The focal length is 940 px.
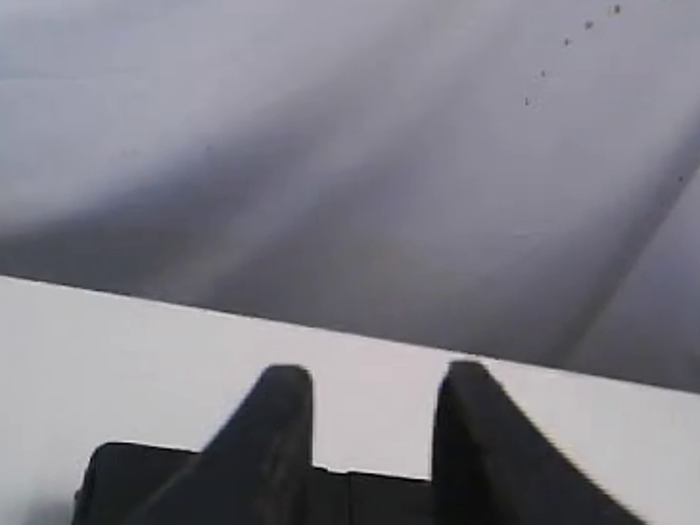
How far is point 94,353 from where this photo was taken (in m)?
0.687

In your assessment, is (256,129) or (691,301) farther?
(691,301)

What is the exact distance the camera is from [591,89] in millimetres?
880

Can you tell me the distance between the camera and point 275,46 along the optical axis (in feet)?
2.702

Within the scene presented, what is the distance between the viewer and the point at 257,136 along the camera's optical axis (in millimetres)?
873

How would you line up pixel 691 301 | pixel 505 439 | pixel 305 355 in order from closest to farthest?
pixel 505 439, pixel 305 355, pixel 691 301

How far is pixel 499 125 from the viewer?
89.7cm

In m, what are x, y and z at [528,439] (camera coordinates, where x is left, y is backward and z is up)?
(-0.018, -0.095, -0.018)

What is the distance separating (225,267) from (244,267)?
0.019 metres

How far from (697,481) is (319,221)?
0.421 m

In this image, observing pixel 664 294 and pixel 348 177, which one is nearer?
pixel 348 177

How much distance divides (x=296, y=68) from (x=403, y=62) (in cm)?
9.8

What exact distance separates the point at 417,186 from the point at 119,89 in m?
0.297

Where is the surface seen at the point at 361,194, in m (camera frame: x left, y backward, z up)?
(-0.011, -0.930, 0.067)

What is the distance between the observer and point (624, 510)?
83mm

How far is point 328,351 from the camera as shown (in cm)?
74.7

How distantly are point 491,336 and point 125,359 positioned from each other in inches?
18.88

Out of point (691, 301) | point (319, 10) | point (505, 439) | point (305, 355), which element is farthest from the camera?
point (691, 301)

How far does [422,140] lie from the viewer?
2.951 ft

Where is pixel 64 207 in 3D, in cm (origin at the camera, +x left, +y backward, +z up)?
(26.6, -88.7, 5.1)

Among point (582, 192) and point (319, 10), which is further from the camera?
point (582, 192)

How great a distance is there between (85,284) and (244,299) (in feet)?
0.521

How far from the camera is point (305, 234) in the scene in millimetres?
953
